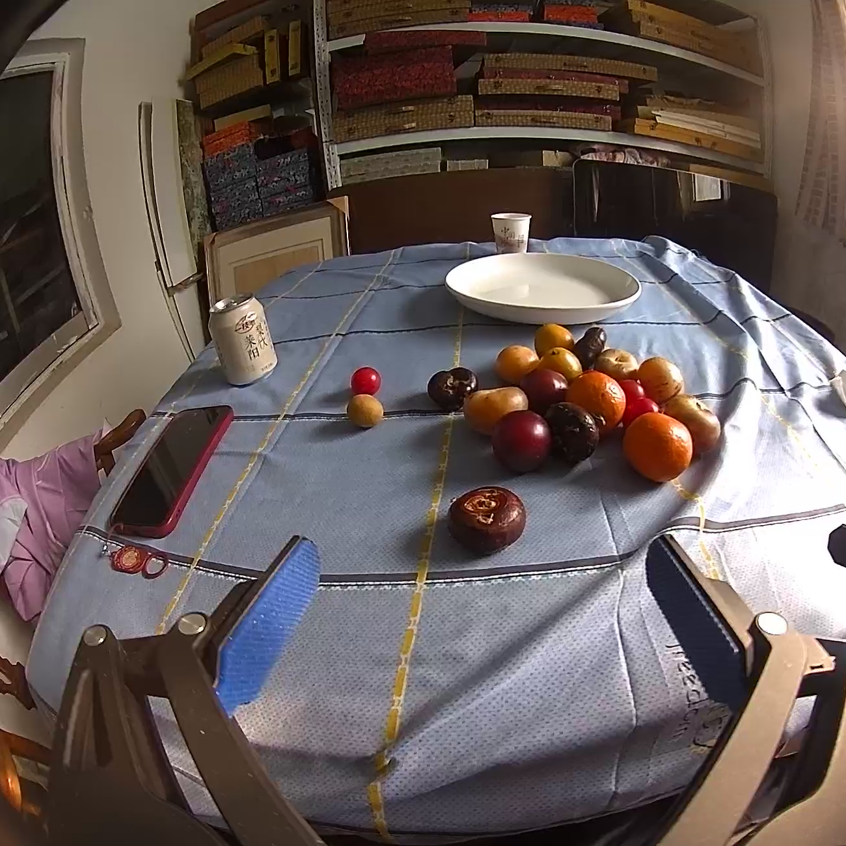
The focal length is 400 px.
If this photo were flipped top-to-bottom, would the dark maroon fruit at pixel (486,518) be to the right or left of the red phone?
right

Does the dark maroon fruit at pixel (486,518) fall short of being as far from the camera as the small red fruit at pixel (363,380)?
yes

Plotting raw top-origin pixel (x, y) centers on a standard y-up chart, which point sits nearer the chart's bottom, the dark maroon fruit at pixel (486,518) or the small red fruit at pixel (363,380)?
the small red fruit

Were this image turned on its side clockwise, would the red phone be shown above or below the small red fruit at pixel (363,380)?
above

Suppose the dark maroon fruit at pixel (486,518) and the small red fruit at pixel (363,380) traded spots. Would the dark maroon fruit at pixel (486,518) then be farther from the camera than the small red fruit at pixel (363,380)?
yes

